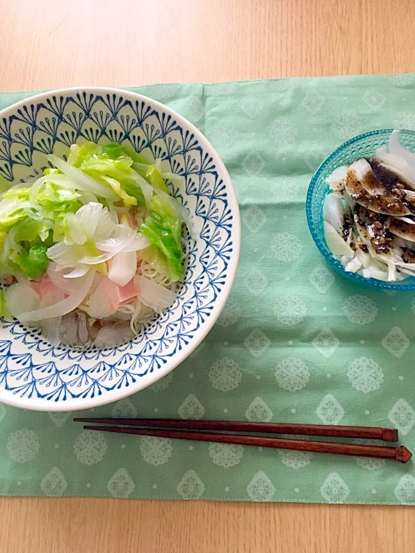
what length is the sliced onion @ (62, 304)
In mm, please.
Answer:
At its longest, the sliced onion @ (62, 304) measures roughly 56 mm.
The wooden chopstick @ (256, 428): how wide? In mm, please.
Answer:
The real-world width of the wooden chopstick @ (256, 428) is close to 7 mm.
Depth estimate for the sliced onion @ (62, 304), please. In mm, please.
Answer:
The photo places the sliced onion @ (62, 304) at a depth of 450 mm.
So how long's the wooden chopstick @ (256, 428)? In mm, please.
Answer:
The actual length of the wooden chopstick @ (256, 428) is close to 222 mm.
